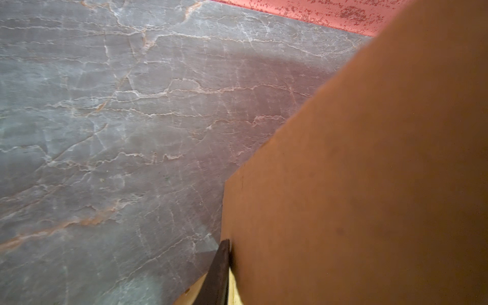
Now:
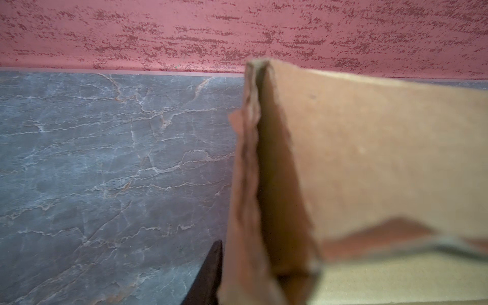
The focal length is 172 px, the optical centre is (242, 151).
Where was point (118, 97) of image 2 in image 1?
[85, 2]
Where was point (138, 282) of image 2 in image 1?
[117, 207]
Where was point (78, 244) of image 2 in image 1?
[40, 164]
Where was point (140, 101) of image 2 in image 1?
[116, 12]
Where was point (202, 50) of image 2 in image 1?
out of view
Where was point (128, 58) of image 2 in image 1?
out of view
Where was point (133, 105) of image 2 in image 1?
[107, 15]
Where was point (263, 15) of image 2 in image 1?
out of view
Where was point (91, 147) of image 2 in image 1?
[51, 56]
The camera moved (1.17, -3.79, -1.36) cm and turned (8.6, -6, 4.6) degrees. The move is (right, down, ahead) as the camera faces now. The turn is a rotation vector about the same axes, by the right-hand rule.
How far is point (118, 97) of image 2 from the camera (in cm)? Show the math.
Match in image 1: (85, 2)
Lens distortion: small, but non-square pixels can throw off triangulation
Depth by eye ≈ 23.4 cm
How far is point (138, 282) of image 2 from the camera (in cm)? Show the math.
Match in image 1: (117, 207)
Lens distortion: small, but non-square pixels can throw off triangulation
Depth by eye ≈ 14.6 cm
